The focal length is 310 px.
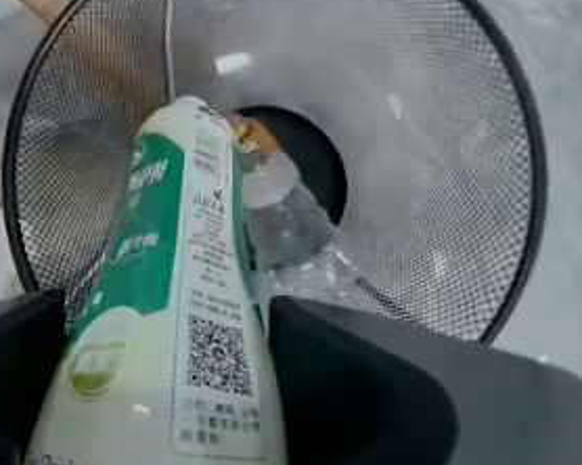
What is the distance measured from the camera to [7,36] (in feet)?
1.07

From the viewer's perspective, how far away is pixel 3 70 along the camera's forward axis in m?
0.33

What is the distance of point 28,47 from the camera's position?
337 millimetres

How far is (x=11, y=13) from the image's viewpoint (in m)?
0.33

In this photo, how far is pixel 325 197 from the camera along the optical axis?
36.0 centimetres

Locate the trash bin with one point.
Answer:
[428, 55]

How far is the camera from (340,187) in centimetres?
36.1

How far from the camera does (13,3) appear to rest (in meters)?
0.33

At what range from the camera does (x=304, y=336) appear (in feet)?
0.28

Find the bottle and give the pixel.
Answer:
[176, 223]
